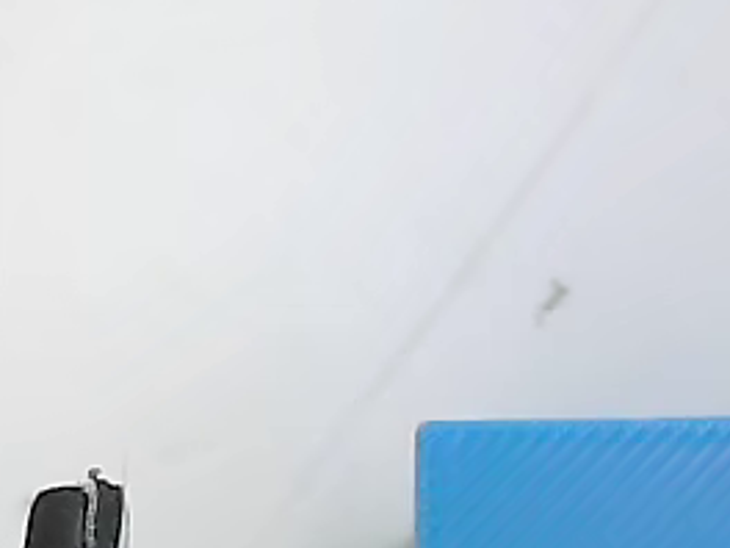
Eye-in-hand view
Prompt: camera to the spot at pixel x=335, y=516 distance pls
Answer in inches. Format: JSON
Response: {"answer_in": 10.1}

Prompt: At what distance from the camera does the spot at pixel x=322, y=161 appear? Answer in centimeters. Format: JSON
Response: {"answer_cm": 27.4}

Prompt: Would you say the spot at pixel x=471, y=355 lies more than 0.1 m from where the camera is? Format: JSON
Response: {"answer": true}

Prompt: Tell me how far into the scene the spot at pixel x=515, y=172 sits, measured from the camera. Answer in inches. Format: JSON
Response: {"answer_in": 10.7}

